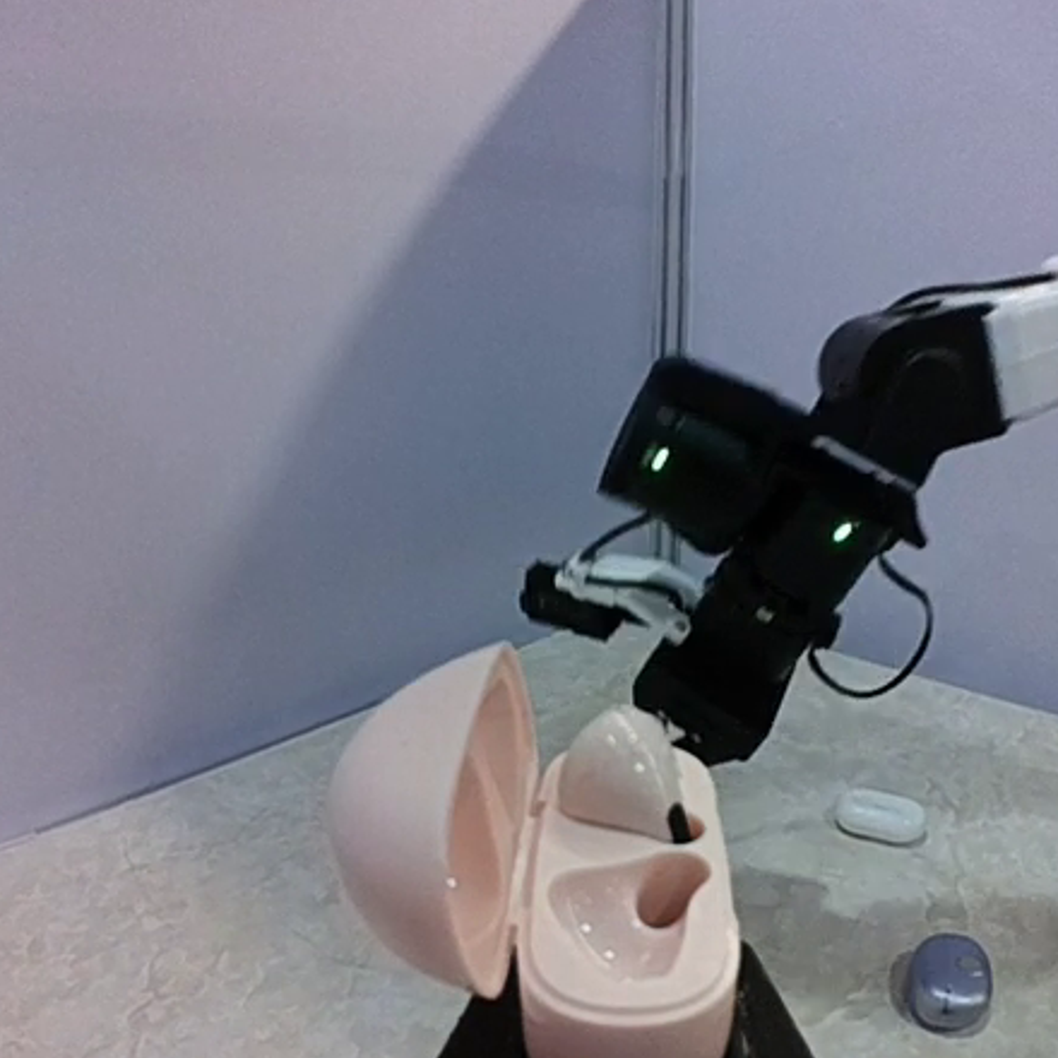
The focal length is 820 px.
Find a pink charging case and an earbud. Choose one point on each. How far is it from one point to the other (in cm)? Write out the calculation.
Pink charging case: at (465, 869), depth ≈ 6.8 cm
Earbud: at (619, 780), depth ≈ 8.6 cm
Difference in the image plane ≈ 1.4 cm
Depth difference = 8.6 - 6.8 = 1.8 cm
Total distance = √(difference in the image plane² + depth difference²) = √(1.4² + 1.8²) = 2.3 cm
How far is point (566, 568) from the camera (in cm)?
42.3
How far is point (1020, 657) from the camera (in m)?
0.79
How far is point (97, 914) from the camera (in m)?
0.42
